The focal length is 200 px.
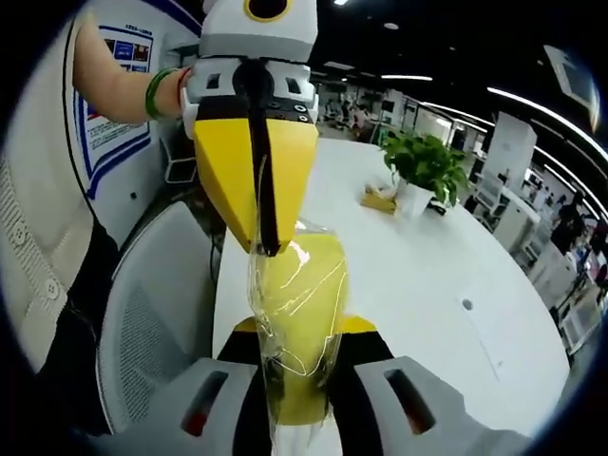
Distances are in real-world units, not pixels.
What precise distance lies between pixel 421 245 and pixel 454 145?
597.6 cm

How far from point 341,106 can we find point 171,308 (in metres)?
6.463

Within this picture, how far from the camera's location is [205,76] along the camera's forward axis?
0.080 meters

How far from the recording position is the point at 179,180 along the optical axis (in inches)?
64.72

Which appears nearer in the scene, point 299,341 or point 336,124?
point 299,341

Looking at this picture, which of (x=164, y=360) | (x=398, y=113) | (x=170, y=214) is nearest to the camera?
(x=164, y=360)

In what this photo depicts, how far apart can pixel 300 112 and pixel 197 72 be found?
70 mm

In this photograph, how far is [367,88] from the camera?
4807 mm

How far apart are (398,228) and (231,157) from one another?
2.163 feet

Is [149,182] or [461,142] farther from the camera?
[461,142]

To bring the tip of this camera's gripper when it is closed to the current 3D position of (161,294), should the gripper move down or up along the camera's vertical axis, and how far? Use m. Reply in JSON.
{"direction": "down", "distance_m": 0.060}

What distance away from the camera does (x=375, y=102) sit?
4.945 metres

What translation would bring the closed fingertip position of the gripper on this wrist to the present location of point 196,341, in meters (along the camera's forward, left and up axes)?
(0.157, 0.212, -0.160)

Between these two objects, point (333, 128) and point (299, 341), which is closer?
point (299, 341)

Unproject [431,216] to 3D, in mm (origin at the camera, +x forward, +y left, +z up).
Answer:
(744, -547, 39)

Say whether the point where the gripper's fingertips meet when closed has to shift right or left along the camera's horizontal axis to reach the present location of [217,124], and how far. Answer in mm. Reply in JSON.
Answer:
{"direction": "left", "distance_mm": 48}

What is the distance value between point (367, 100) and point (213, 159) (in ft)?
21.311

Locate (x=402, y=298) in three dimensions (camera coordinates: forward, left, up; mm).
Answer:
(397, -221, -168)

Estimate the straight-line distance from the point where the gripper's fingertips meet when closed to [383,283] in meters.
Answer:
0.360

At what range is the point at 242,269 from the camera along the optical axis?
0.424m

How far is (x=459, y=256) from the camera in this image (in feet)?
1.759

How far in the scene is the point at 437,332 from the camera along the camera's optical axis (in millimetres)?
322

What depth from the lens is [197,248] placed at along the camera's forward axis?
0.377 metres

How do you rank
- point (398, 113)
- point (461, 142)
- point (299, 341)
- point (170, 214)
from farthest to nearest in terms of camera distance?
point (398, 113), point (461, 142), point (170, 214), point (299, 341)

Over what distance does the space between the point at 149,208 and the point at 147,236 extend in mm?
2039

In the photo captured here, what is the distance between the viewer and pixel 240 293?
0.374 metres

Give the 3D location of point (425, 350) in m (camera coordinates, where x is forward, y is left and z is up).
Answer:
(0.290, -0.240, -0.250)
